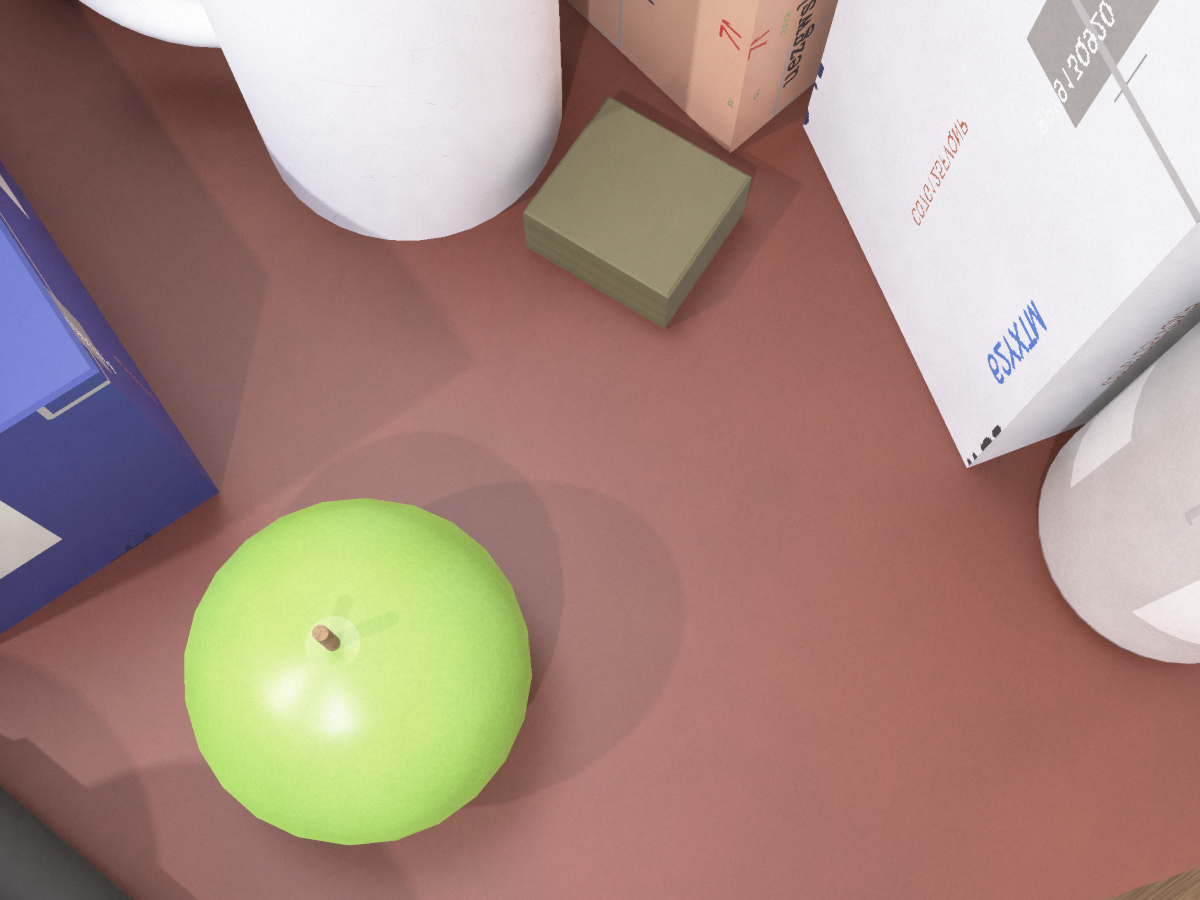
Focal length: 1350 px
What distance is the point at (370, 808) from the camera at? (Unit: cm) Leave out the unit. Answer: 22
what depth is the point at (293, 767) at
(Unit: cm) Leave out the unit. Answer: 21
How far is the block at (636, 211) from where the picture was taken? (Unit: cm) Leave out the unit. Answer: 28
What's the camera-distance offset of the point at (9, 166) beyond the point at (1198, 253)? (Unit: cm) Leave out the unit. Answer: 11
